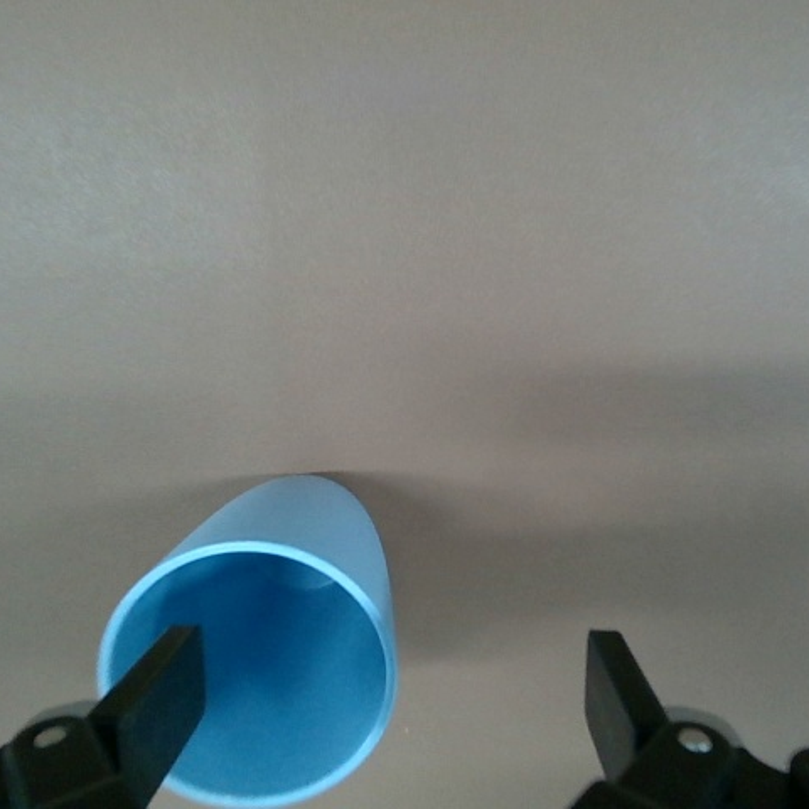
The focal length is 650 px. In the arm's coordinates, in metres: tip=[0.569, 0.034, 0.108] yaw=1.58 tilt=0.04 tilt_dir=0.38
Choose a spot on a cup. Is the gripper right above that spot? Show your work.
Cup: at (258, 676)
Spot straight below the gripper: (411, 509)
Offset right in the picture ≈ -0.052 m
Offset up in the picture ≈ -0.043 m
Picture right, in the arm's axes = (cos(yaw), sin(yaw)) = (cos(1.58), sin(1.58)) = (-0.009, 1.000)
Picture up, in the arm's axes = (-sin(yaw), cos(yaw)) = (-1.000, -0.009)
Move = offset right × picture right + offset up × picture up = -0.052 × (-0.009, 1.000) + (-0.043) × (-1.000, -0.009) = (0.043, -0.052) m
Goal = tip + move = (0.569, 0.034) + (0.043, -0.052) = (0.612, -0.018) m
Distance to move = √(0.043² + (-0.052)²) = 0.067 m
Lined up (within 0.02 m)? 0.067 ≥ 0.02, so no
